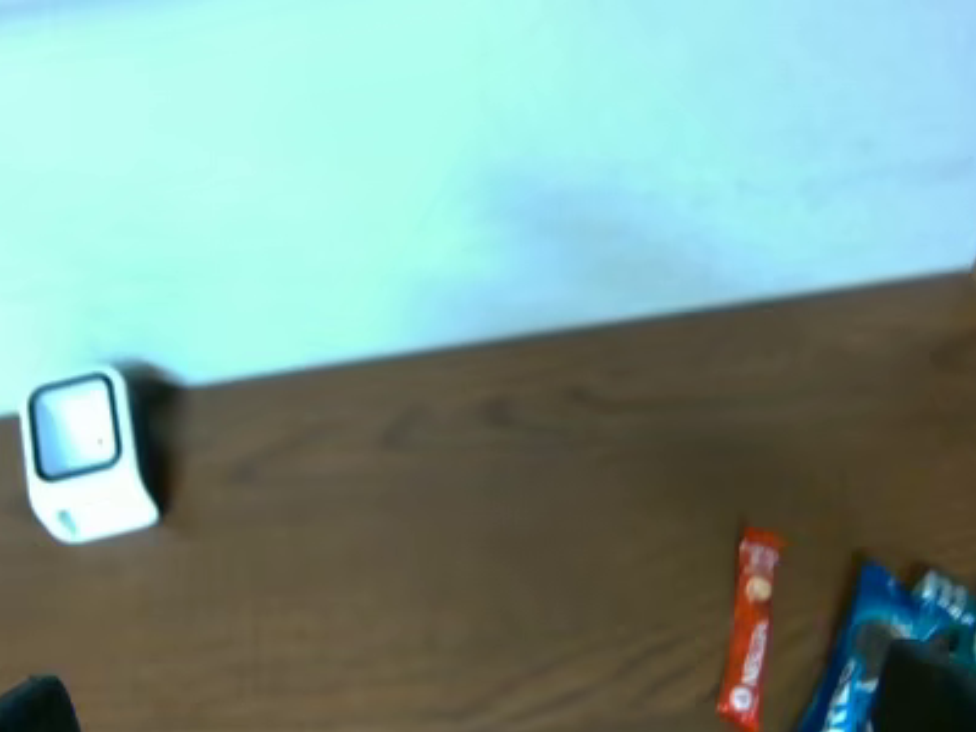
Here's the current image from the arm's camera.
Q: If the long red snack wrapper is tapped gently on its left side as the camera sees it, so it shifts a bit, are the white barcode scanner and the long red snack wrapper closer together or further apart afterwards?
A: further apart
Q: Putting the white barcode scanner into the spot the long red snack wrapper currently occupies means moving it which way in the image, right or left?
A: right
